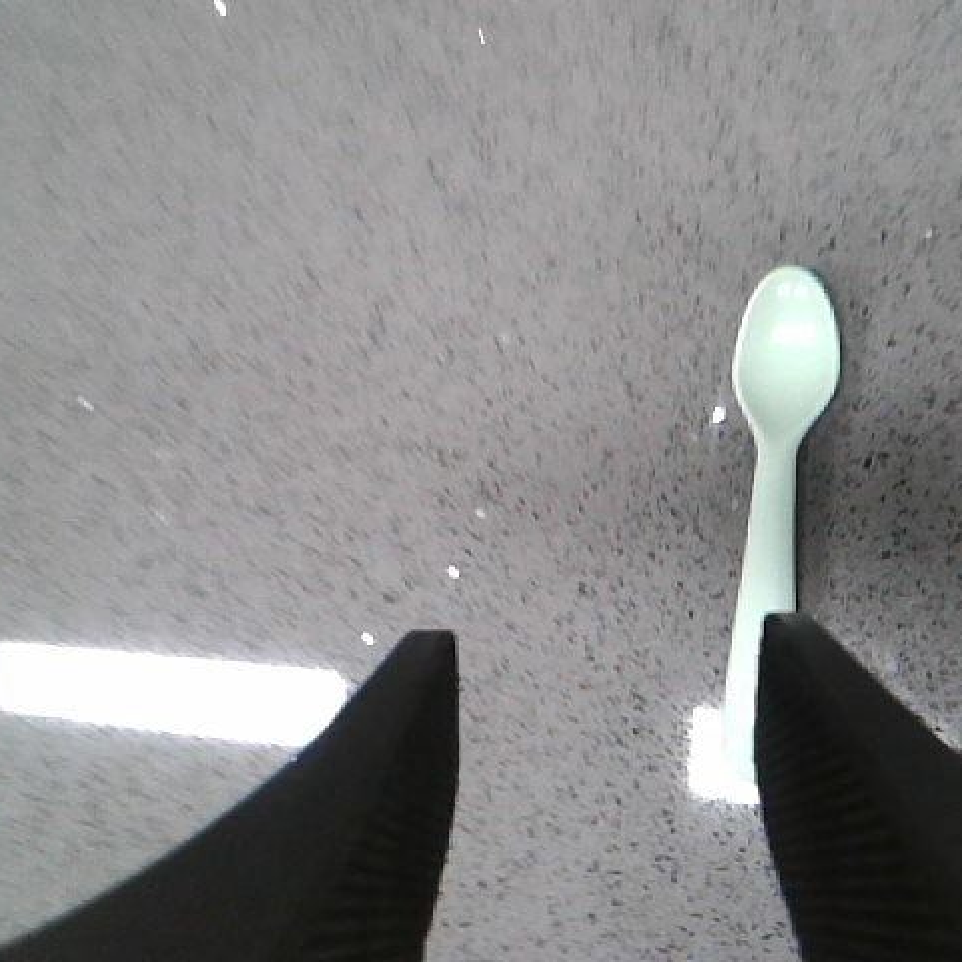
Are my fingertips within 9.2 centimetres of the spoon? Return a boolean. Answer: false
